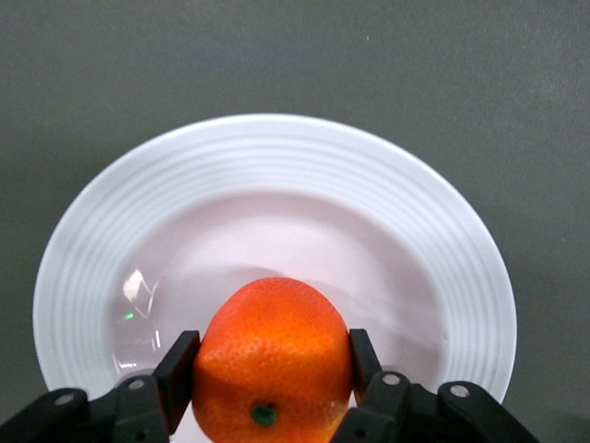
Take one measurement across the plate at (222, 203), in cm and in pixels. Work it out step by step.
Actual span ≈ 20.1 cm
Edge pixels: (44, 255), (501, 258)
Span in pixels = √((501 - 44)² + (258 - 255)²) = 457 px
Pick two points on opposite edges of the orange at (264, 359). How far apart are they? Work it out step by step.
Actual span ≈ 5.8 cm
Edge pixels: (195, 359), (350, 359)
Span in pixels = 350 - 195 = 155 px
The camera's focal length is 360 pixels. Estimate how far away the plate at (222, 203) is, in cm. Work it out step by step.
Distance = focal length × actual span / span in pixels = 360 × 20.1 / 457 = 15.8 cm
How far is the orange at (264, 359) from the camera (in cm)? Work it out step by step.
Distance = focal length × actual span / span in pixels = 360 × 5.8 / 155 = 13.5 cm
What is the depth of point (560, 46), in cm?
15.7
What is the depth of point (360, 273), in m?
0.18
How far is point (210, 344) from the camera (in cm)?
13.4
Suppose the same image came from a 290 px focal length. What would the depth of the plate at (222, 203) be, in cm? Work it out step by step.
Distance = focal length × actual span / span in pixels = 290 × 20.1 / 457 = 12.8 cm
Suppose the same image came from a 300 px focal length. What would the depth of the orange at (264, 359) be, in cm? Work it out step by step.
Distance = focal length × actual span / span in pixels = 300 × 5.8 / 155 = 11.2 cm
